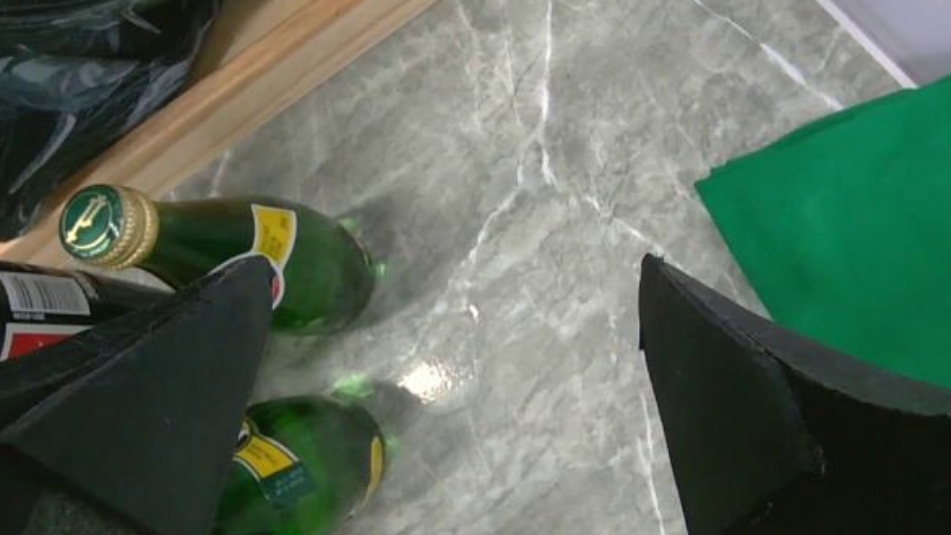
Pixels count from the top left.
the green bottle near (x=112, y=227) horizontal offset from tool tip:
left: 11.0 centimetres
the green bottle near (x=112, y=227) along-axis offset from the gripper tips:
3.9 centimetres
